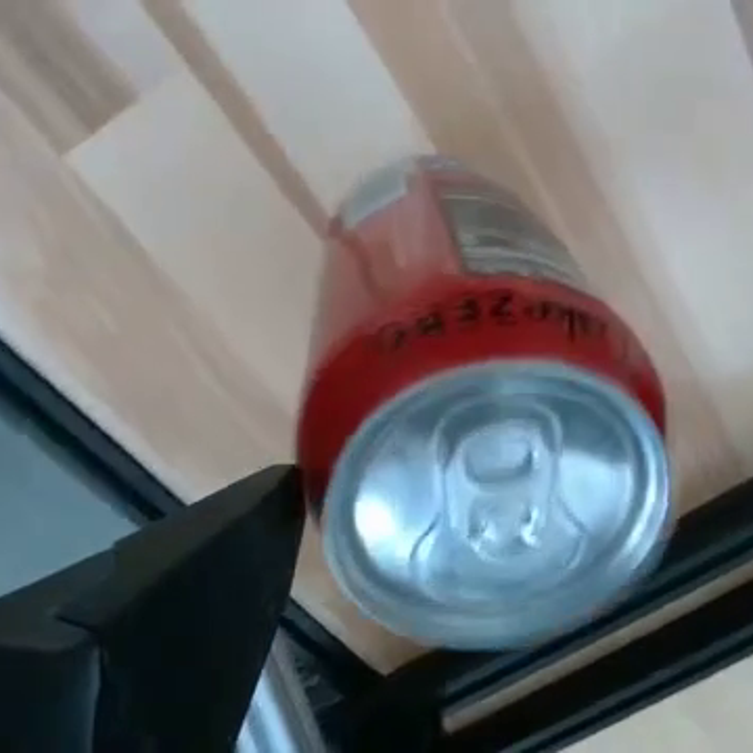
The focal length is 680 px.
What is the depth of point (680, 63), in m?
0.194
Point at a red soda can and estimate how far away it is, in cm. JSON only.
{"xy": [484, 448], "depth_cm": 10.0}
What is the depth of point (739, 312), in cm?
23.7
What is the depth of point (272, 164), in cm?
19.4
